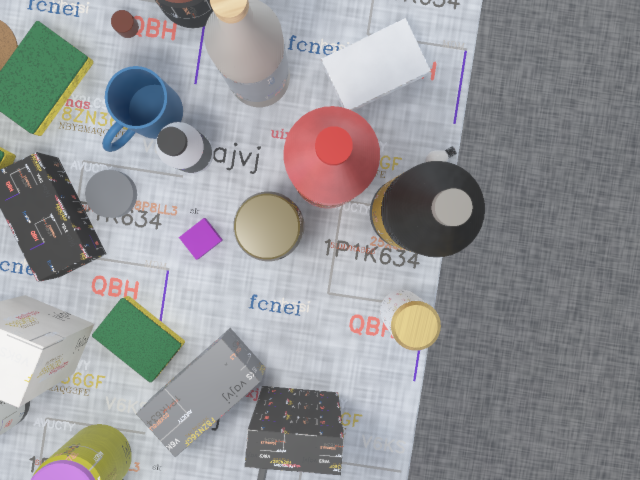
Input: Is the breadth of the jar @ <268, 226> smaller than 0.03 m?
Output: No.
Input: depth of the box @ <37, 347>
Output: Close to 0.710 m.
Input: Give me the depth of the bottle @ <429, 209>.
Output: Estimated at 0.584 m.
